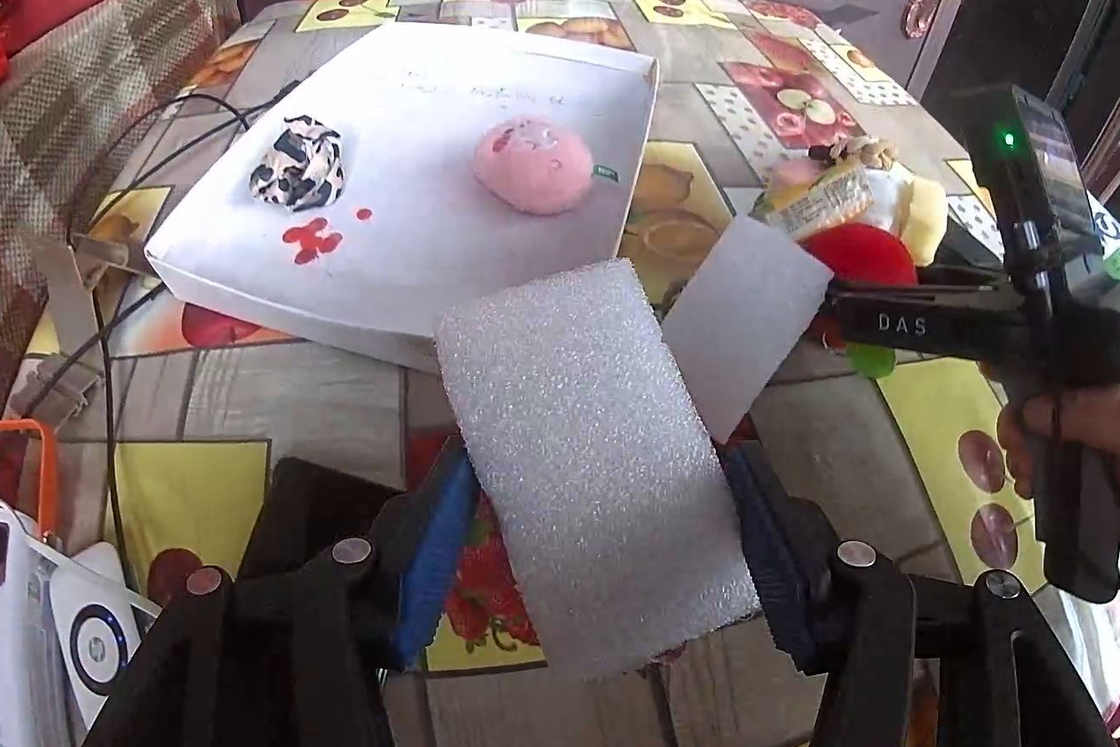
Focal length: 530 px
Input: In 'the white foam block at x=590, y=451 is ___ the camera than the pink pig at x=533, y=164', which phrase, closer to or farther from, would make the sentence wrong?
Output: farther from
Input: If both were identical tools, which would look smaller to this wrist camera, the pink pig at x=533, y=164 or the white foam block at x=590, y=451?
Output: the pink pig
